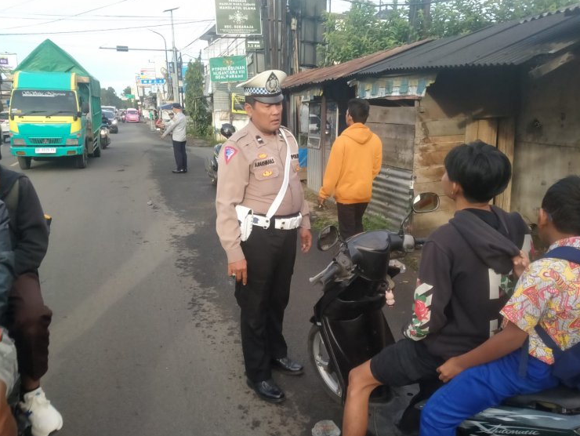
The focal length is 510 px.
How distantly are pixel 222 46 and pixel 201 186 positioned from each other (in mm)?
20304

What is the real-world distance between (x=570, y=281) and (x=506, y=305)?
0.21 m

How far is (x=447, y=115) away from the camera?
6.60 meters

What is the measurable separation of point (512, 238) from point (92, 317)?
3660mm

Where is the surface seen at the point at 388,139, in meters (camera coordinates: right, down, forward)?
(1.40, -1.11, 7.22)

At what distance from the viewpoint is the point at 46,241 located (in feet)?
8.79

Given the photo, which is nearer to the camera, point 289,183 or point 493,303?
point 493,303

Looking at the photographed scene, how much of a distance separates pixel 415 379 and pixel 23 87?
48.3 feet

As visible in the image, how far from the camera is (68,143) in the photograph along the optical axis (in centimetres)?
1351

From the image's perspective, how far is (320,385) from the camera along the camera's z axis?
3.28 meters

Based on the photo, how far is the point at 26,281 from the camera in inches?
101

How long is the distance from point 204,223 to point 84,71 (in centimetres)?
1136

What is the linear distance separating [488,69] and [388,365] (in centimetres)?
526

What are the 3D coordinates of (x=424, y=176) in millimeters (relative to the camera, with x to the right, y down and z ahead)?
(1776, -544, 6691)

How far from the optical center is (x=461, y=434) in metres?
2.02

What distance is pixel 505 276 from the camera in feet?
6.48

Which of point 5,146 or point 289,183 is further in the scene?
point 5,146

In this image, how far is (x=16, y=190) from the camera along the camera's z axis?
8.34 feet

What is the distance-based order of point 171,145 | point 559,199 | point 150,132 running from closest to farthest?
1. point 559,199
2. point 171,145
3. point 150,132

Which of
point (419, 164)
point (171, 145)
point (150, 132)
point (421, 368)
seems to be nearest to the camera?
point (421, 368)

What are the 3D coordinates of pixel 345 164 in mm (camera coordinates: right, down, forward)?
(526, -512, 4826)

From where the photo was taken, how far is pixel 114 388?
3.33 metres
